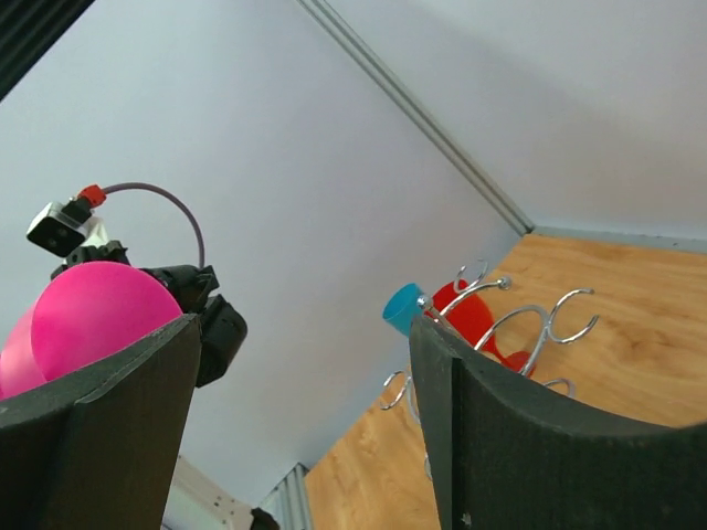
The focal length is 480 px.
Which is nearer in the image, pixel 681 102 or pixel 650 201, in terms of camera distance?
pixel 681 102

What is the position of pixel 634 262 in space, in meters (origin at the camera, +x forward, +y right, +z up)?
(0.728, 0.416, 0.004)

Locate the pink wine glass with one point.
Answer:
[80,320]

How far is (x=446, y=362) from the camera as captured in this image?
0.342 ft

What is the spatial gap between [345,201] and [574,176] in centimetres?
43.1

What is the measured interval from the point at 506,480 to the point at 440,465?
4.1cm

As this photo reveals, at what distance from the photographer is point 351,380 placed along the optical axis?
105.2 centimetres

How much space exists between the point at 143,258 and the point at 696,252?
92.2 centimetres

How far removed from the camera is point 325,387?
1042 mm

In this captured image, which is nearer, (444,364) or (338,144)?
(444,364)

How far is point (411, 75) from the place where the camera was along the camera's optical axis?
918 mm

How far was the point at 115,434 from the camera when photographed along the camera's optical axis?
0.085 m

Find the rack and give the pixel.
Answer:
(549, 327)

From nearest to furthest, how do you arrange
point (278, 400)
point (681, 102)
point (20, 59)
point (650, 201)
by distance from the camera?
point (681, 102), point (650, 201), point (278, 400), point (20, 59)

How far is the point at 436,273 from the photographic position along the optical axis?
41.80 inches

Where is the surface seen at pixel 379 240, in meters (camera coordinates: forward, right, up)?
(1.026, 0.054, 0.053)

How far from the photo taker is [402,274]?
1.046 meters

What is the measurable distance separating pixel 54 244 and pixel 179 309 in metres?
0.249

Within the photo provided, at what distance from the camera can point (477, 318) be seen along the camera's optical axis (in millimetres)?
688
